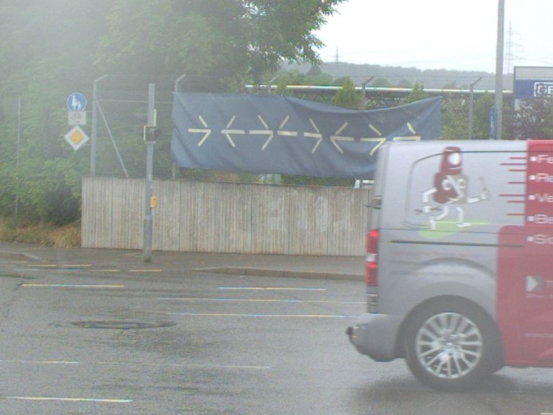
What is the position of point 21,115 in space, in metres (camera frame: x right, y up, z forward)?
(-7.20, 2.58, 63.45)

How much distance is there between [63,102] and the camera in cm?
5492

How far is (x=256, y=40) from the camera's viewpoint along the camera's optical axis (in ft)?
164

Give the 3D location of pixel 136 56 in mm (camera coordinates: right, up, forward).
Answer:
(-3019, 3221, 48279)

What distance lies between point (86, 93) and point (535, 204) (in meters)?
31.9

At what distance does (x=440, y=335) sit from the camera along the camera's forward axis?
16152 millimetres

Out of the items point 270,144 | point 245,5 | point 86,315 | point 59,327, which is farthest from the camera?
point 245,5

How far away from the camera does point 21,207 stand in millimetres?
60338

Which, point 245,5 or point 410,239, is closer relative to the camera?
point 410,239

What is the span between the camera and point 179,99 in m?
48.8

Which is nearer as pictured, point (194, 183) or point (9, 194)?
point (194, 183)

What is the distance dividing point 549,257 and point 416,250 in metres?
0.97

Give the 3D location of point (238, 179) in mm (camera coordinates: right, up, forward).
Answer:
(-743, 541, 44241)

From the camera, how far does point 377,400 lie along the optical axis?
1608 centimetres

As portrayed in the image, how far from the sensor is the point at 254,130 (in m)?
44.2

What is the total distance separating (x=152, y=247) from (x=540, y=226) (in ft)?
98.6

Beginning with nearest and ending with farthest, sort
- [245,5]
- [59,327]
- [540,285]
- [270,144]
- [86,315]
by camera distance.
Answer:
[540,285] → [59,327] → [86,315] → [270,144] → [245,5]

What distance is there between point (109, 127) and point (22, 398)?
3203 cm

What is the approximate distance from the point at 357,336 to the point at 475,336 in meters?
0.86

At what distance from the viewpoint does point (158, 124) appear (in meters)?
50.5

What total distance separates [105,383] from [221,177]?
107 ft

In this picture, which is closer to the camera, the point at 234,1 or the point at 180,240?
the point at 180,240

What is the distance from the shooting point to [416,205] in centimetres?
1622
